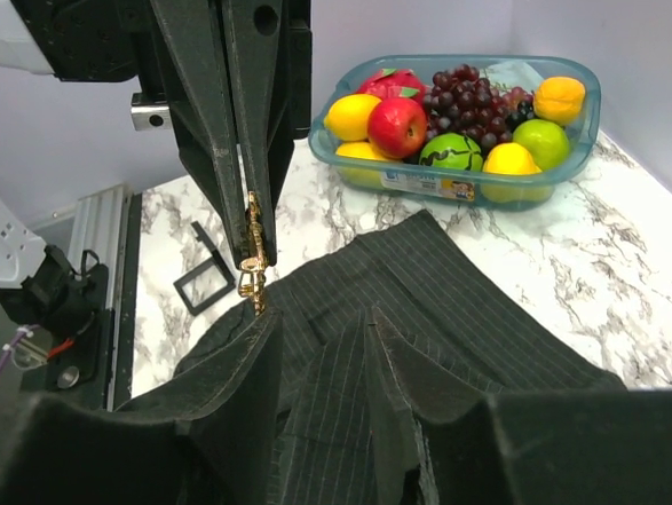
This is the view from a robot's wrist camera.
- From where this photo was taken, how far away is the spot at 354,497?
A) 26.1cm B) 38.4cm
- B)
- please estimate depth for the spot at 168,268
A) 33.9cm B) 67.0cm C) 94.2cm D) 47.7cm
- B)
- Along the viewing direction, how far away is the spot at 174,356?
A) 57.1cm B) 31.7cm
- A)
